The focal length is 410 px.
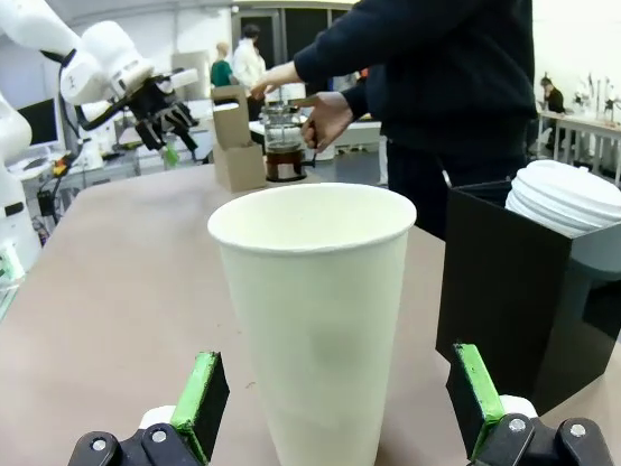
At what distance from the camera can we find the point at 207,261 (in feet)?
1.748

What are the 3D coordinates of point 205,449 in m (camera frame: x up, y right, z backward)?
(-0.064, -0.031, -0.106)

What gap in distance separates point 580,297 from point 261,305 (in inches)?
7.36

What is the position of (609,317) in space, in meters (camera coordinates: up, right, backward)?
(-0.058, 0.215, -0.234)

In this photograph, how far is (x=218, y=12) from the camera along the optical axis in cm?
599.0

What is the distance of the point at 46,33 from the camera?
0.693 m

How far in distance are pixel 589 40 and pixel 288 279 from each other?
6.594 m

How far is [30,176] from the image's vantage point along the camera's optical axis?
202.6 centimetres

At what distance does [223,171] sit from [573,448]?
882mm

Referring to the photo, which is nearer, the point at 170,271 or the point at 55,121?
the point at 170,271

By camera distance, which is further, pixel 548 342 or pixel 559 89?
pixel 559 89

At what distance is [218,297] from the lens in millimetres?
441

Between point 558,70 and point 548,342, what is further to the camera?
point 558,70

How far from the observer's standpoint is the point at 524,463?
0.275 feet

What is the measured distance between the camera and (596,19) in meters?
4.261

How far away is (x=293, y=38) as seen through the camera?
6579 mm

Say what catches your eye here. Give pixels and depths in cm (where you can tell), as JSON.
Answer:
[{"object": "dark drink", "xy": [285, 166], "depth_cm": 92.6}, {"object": "clear jug", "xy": [284, 129]}, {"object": "cup", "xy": [315, 303], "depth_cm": 14.6}]

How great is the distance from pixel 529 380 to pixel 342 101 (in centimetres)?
77.3
